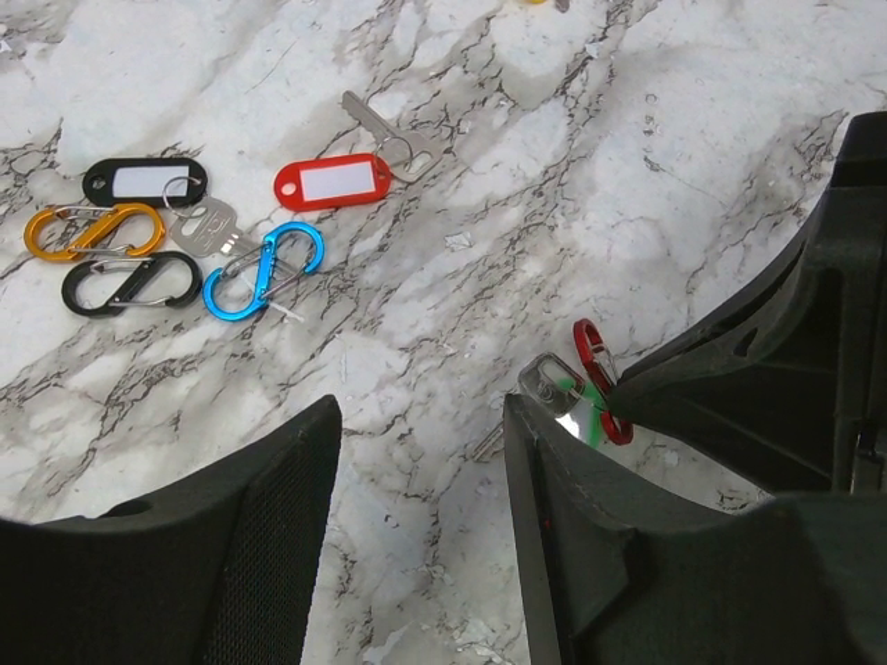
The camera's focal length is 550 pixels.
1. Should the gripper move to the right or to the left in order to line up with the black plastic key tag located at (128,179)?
left
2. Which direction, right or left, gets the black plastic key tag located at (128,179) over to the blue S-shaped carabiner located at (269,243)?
right
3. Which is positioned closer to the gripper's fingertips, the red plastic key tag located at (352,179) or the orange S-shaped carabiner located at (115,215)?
the red plastic key tag
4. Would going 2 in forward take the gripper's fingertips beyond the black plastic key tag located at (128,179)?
no
